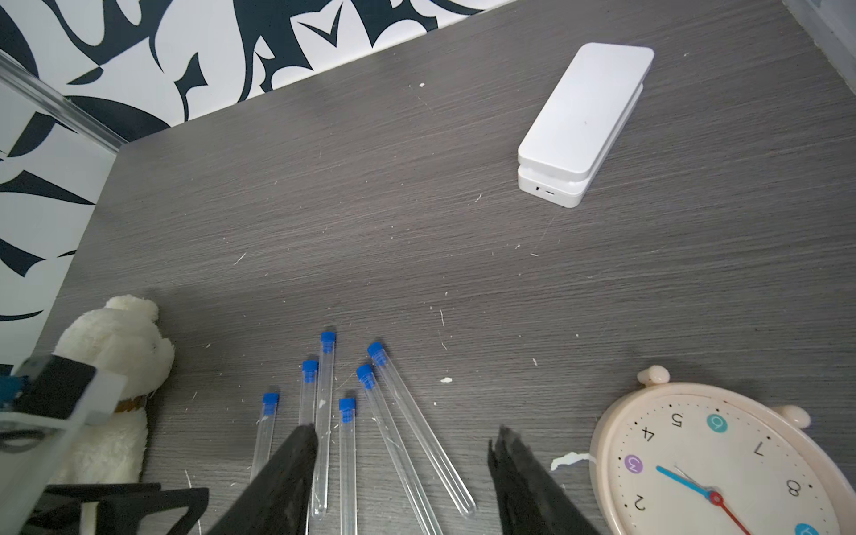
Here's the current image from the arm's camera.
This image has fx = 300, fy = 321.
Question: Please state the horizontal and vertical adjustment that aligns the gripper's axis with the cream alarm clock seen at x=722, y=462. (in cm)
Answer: Right: 19.4cm, down: 9.7cm

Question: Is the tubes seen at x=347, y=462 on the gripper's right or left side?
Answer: Left

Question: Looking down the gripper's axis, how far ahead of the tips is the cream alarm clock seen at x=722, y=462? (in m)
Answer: 0.057m

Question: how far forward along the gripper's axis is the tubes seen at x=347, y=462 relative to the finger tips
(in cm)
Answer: 11.6cm

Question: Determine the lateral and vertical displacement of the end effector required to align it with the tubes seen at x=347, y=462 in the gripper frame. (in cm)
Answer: Left: 6.4cm, down: 19.4cm

